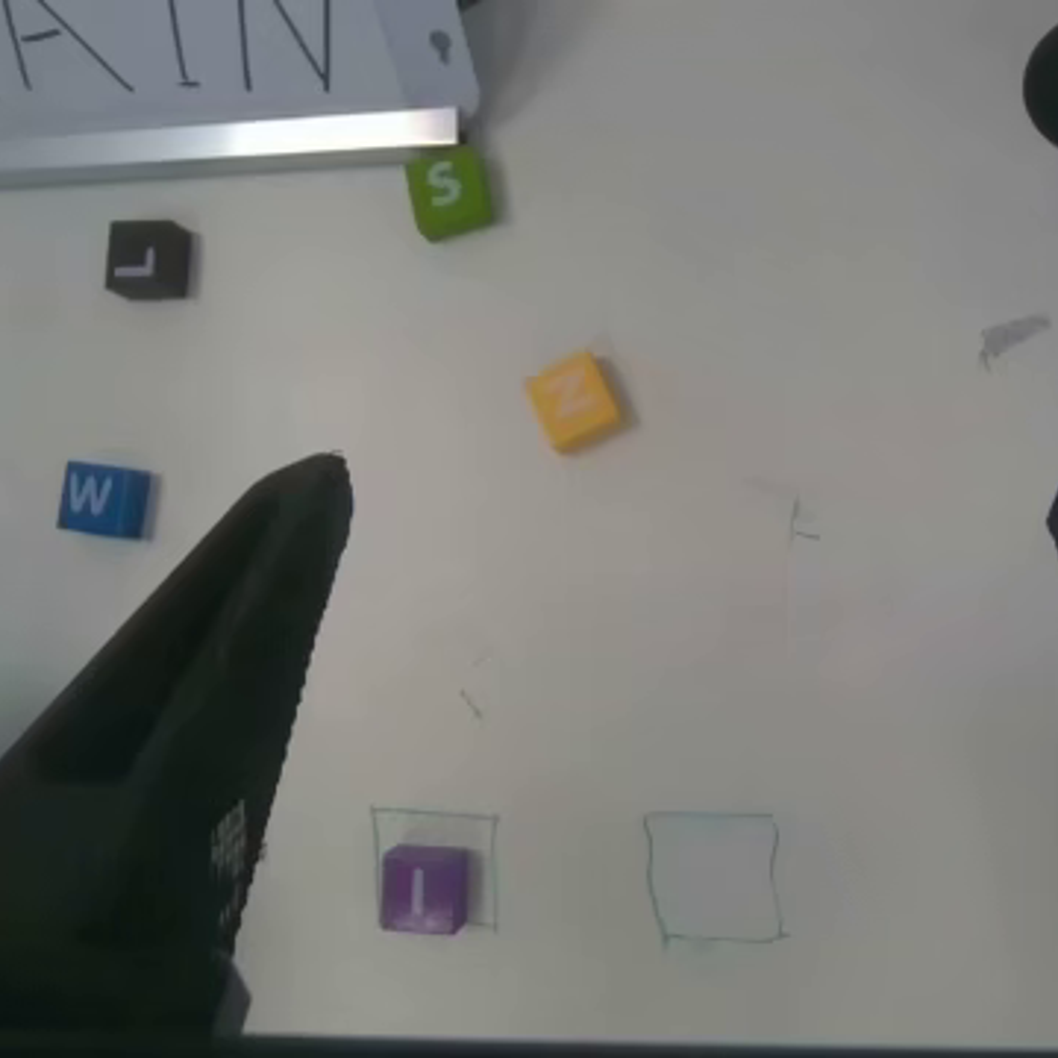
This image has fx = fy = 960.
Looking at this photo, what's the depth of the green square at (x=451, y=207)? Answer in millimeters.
379

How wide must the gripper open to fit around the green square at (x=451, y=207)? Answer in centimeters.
3

